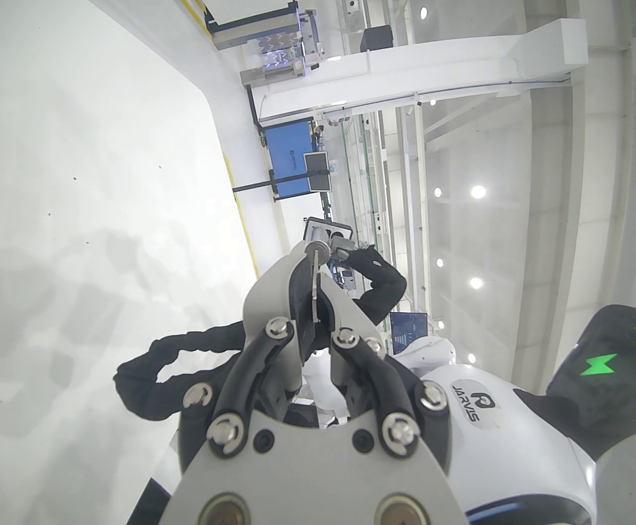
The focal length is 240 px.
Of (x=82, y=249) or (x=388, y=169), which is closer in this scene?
(x=82, y=249)

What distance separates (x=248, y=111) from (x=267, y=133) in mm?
514

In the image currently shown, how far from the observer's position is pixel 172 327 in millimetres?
367

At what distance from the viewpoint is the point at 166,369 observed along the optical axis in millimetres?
335

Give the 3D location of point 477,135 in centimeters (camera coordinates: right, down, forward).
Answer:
(295.2, -248.9, 411.1)

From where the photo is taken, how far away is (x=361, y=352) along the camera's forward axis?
0.08 meters

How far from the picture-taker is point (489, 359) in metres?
4.89

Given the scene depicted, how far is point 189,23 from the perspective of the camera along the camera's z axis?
7.447ft

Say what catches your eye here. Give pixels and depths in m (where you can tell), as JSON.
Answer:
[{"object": "white table", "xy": [99, 149], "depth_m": 0.281}, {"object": "silver lock cylinder", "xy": [317, 247]}, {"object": "flat silver key", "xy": [315, 293], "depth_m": 0.123}]

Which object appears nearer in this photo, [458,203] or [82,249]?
[82,249]

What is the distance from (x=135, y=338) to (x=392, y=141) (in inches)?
247.90

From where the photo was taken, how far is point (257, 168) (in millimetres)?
4098

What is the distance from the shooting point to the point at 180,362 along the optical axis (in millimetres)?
371

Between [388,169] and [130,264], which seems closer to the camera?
[130,264]

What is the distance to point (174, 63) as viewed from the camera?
191.1 centimetres

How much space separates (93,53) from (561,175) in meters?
5.12

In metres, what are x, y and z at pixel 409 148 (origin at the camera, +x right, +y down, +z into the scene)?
(2.031, -2.650, 4.939)

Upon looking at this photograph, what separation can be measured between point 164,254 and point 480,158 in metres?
5.38
